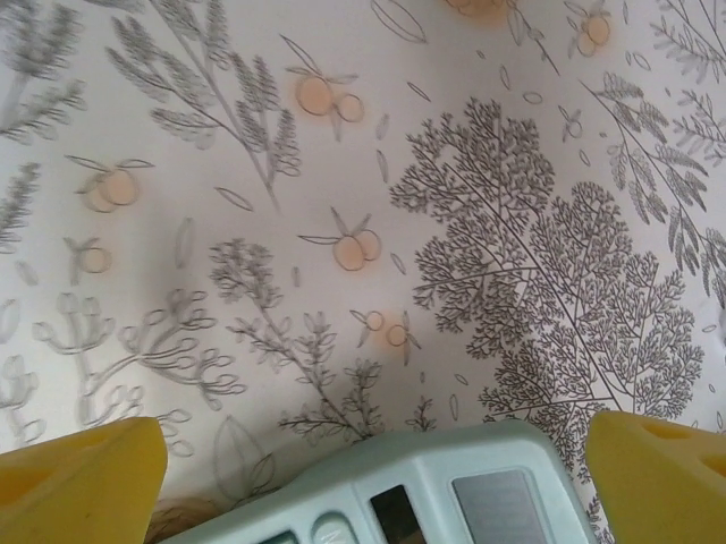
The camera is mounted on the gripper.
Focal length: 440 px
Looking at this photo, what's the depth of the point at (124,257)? Around 4.7 in
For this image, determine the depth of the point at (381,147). Around 5.4 in
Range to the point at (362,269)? Around 5.4 in
